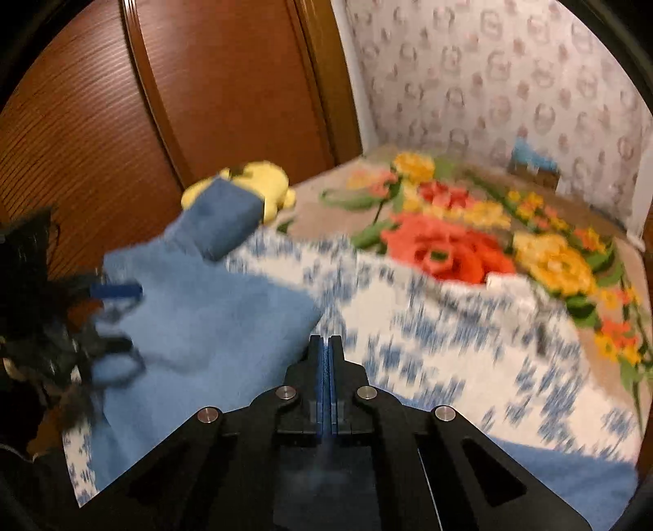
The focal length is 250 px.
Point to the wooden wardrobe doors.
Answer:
(102,123)

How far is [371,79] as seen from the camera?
149.6 cm

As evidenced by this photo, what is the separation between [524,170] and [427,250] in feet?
3.588

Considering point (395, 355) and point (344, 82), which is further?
point (344, 82)

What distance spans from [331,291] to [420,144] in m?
1.904

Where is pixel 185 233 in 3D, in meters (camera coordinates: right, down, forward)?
(-0.192, -0.062, 0.305)

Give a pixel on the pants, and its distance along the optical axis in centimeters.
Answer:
(212, 323), 17.1 centimeters

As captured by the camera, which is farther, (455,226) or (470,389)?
(455,226)

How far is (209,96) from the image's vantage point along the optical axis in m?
0.657

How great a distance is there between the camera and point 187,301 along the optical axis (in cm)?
19.0

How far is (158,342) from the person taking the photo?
170mm

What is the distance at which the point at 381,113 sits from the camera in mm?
1682

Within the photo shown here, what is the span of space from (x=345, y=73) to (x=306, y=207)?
4.826ft

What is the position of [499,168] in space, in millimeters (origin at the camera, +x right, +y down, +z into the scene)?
(1199, -754, 1306)

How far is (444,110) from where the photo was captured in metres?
1.324

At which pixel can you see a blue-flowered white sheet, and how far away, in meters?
(449,351), 0.164 meters

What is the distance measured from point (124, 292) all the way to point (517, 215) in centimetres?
102.7

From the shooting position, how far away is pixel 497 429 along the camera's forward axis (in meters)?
0.110

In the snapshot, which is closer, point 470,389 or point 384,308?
point 470,389

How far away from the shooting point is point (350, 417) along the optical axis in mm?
76
